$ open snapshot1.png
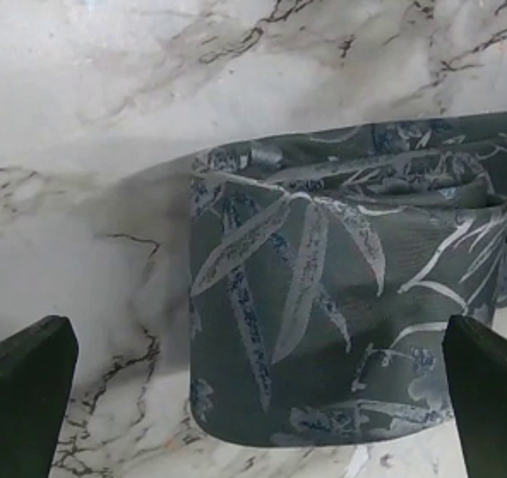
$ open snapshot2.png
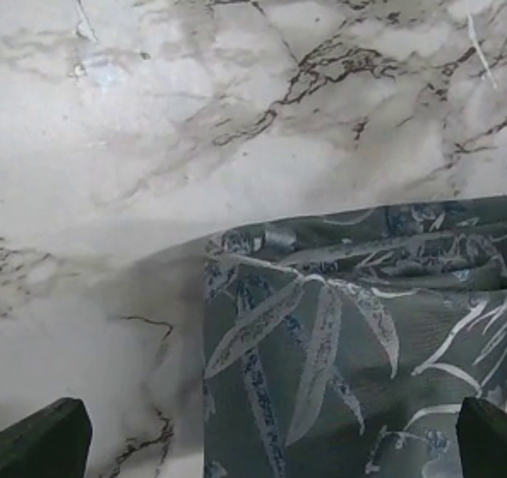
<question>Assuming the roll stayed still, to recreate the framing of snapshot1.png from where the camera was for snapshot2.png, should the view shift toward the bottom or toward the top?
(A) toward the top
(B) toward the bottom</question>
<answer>B</answer>
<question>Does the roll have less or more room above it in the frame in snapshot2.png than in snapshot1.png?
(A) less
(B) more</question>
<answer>B</answer>
